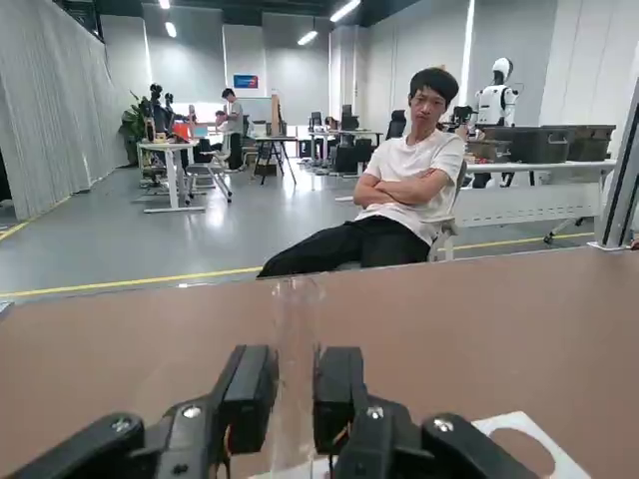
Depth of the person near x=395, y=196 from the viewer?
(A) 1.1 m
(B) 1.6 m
B

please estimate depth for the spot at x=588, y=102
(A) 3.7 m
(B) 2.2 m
A

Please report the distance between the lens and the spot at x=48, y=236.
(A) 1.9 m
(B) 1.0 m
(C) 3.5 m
C

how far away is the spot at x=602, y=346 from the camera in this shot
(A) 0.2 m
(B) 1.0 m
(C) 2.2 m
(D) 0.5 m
D

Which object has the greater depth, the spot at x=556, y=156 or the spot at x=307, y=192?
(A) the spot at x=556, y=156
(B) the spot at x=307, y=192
B

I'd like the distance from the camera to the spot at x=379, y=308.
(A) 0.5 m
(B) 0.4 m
A

